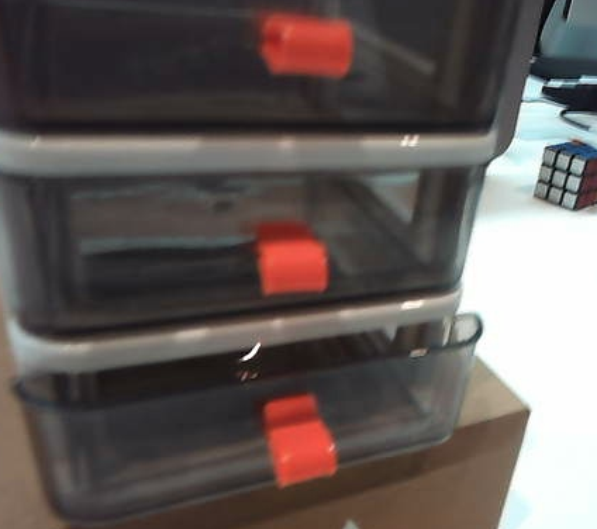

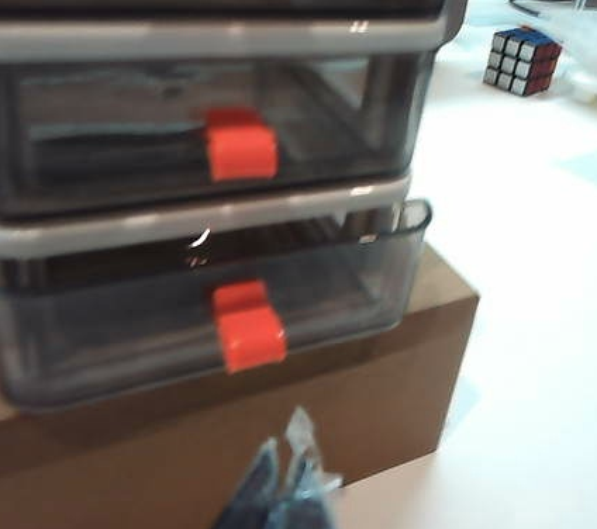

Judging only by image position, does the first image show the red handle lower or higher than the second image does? lower
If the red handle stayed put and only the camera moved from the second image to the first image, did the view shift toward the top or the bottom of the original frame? the top
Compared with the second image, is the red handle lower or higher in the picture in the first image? lower
